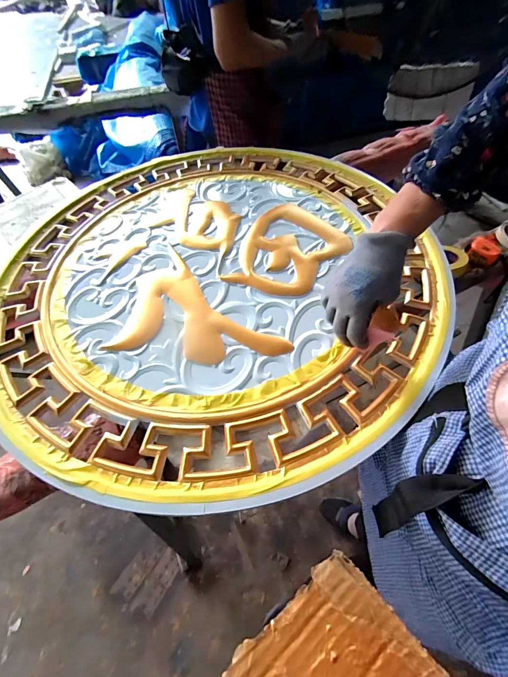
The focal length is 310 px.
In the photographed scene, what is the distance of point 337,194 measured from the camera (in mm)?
680

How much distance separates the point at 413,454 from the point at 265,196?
1.937 feet

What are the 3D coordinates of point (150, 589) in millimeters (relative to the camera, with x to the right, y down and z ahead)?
(-332, 803, 1025)

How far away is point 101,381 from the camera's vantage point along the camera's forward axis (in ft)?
1.511

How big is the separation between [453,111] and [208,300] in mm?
1943

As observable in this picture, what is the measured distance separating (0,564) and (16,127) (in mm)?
1922

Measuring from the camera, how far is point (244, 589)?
0.994 meters

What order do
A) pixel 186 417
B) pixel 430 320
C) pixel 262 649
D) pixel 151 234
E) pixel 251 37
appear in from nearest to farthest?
pixel 262 649 → pixel 186 417 → pixel 430 320 → pixel 151 234 → pixel 251 37

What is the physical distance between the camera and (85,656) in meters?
1.006

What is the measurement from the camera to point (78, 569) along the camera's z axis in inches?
43.27

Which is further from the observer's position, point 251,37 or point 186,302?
point 251,37

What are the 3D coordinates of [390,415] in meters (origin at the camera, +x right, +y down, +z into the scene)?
(0.175, 0.097, 0.390)

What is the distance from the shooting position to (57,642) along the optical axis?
40.01 inches

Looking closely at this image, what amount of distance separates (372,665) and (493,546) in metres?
0.133

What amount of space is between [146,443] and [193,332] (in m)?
0.172

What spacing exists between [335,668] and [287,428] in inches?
8.29

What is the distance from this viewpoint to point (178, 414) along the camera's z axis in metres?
0.419

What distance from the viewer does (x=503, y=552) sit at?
249mm

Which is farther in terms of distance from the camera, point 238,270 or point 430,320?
point 238,270

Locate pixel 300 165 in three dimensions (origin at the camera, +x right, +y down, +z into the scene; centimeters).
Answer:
(11.8, -43.6, 76.2)

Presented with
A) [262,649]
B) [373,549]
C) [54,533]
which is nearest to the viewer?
[262,649]

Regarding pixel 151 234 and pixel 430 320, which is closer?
pixel 430 320

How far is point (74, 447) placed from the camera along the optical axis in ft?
1.347
